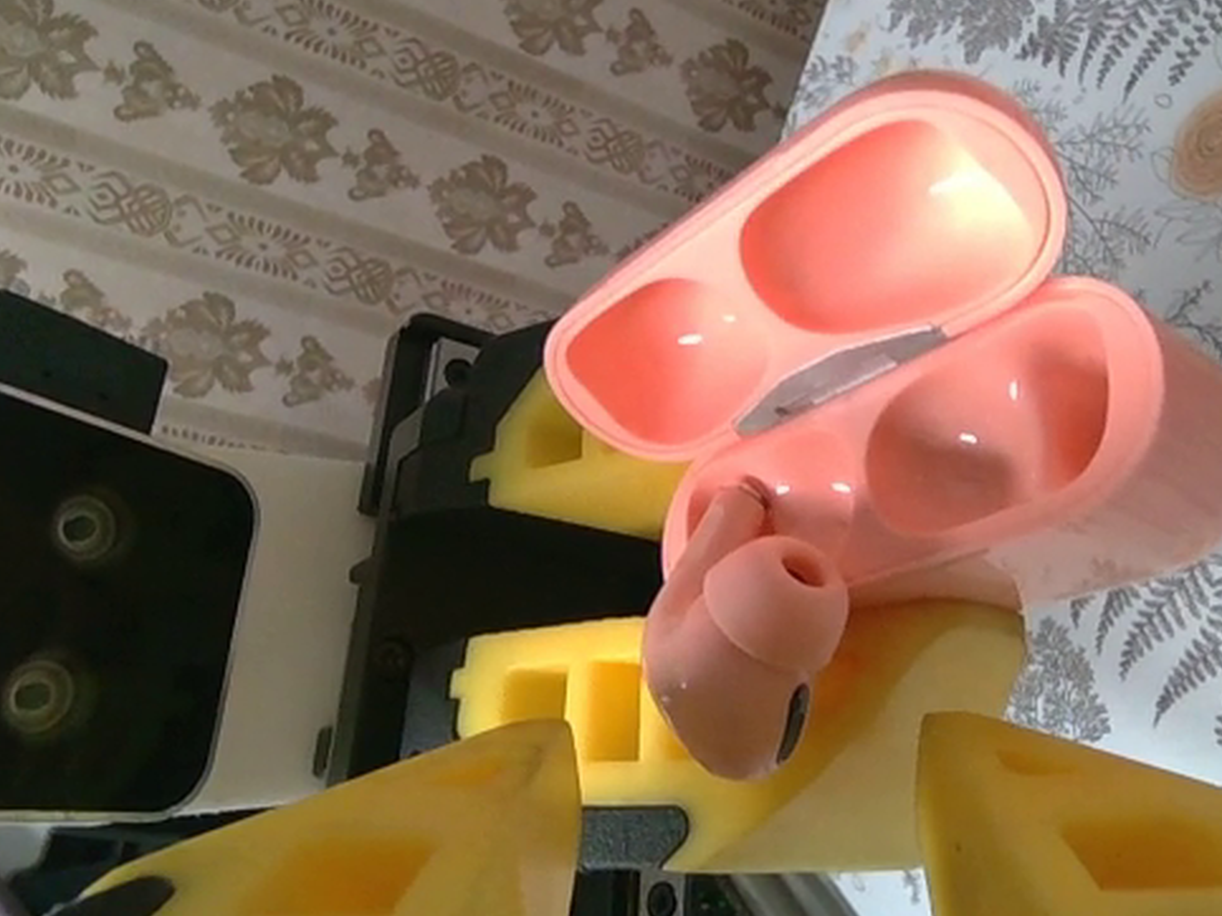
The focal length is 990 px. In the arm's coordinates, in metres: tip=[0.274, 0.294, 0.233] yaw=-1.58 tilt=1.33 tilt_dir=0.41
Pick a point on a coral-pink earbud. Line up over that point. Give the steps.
Coral-pink earbud: pixel (747, 613)
Where the gripper would land: (797, 768)
Error right in the image ≈ 0.016 m, ignoring height (the point only appears left of the landing spot because of the viewpoint)
Error up in the image ≈ 0.006 m
Image right, in the arm's axes = (cos(yaw), sin(yaw)) = (cos(-1.58), sin(-1.58)) = (-0.009, -1.000)
Image up, in the arm's axes = (-sin(yaw), cos(yaw)) = (1.000, -0.009)
Move = error right × image right + error up × image up = 0.016 × (-0.009, -1.000) + 0.006 × (1.000, -0.009) = (0.006, -0.016) m
Target = tip + move = (0.274, 0.294) + (0.006, -0.016) = (0.280, 0.278) m
Length of the move = √(0.006² + (-0.016)²) = 0.017 m
Already lined up (within 0.02 m)? 0.017 < 0.02, so yes
